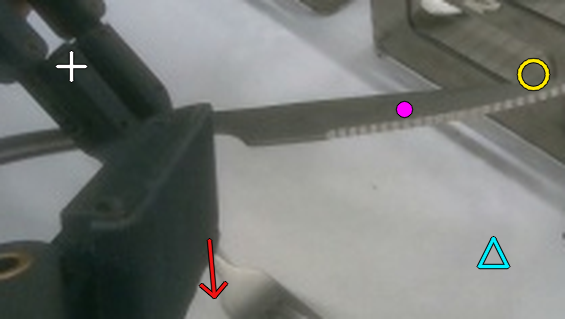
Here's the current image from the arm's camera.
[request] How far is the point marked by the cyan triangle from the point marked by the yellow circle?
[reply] 0.110 m
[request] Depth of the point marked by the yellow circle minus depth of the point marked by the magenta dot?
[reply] 0.132 m
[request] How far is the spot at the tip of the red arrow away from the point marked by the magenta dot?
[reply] 0.132 m
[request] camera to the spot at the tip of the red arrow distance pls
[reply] 0.259 m
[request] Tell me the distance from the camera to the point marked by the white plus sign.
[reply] 0.191 m
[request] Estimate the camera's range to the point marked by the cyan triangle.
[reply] 0.247 m
